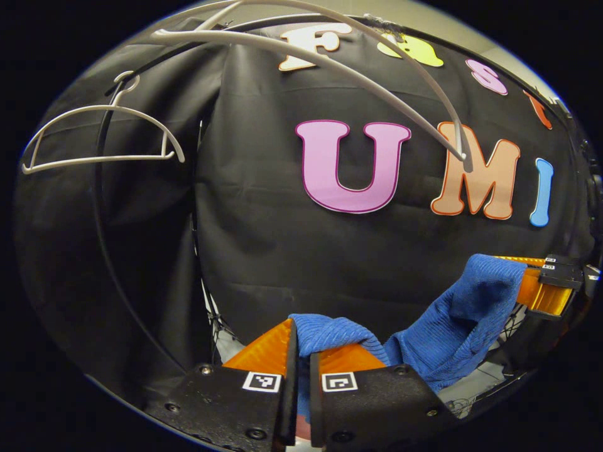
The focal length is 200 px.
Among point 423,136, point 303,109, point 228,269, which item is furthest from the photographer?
point 228,269

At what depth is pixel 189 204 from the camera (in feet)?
1.937

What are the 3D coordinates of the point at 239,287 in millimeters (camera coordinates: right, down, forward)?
(-212, 234, 628)

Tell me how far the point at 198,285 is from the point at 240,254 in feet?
0.777

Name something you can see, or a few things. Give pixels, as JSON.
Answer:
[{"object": "bare white hanger", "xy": [345, 63]}, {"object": "blue knitted garment", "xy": [451, 316]}]

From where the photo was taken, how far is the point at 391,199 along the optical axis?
1.520 feet

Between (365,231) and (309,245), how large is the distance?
15.3cm

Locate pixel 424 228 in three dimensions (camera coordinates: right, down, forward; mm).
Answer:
(320, 6, 455)

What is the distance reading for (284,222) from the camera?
548 mm

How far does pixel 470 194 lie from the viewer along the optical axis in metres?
0.390

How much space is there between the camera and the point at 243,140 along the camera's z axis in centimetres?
55.6

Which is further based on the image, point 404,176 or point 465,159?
point 404,176

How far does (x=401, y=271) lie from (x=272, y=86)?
0.754 meters

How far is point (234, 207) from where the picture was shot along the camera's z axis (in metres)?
0.580

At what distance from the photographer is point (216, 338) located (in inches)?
28.03

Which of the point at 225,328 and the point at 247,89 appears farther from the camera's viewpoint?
the point at 225,328

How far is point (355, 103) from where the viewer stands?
44.4 cm

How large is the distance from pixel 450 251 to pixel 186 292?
83.5 centimetres
